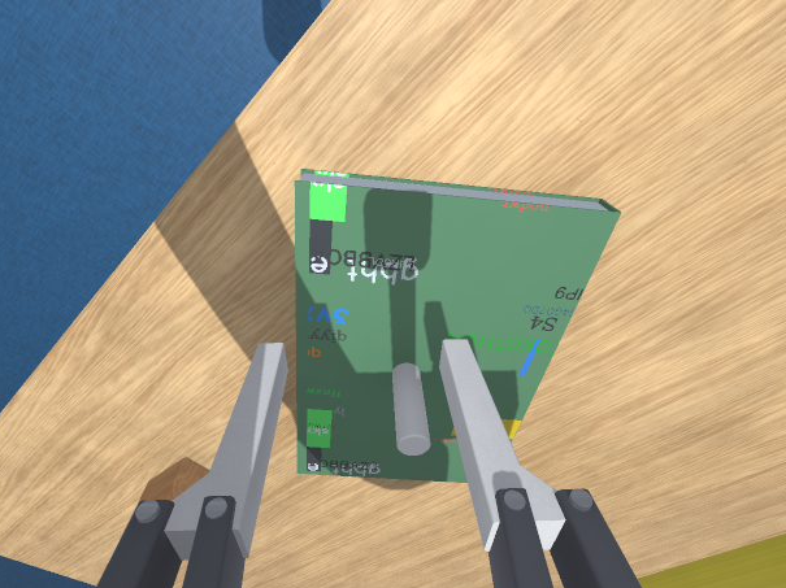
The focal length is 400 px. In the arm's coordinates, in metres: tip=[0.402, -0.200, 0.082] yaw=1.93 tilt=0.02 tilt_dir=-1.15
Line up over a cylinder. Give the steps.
Cylinder: at (409, 410)
Going straight down, the gripper lands at: (365, 249)
Error right in the picture: about 0.024 m
Error up in the picture: about -0.081 m
Picture right, in the arm's axes = (cos(yaw), sin(yaw)) = (cos(1.93), sin(1.93)) = (-0.352, 0.936)
Picture up, in the arm's axes = (-sin(yaw), cos(yaw)) = (-0.936, -0.352)
Move = error right * picture right + error up * picture up = 0.024 * (-0.352, 0.936) + (-0.081) * (-0.936, -0.352) = (0.067, 0.051) m
New position = tip + move = (0.402, -0.200) + (0.067, 0.051) = (0.469, -0.149) m
Distance to move = sqrt(0.067^2 + 0.051^2) = 0.084 m
Already lined up (within 0.02 m)? 0.084 >= 0.02, so no
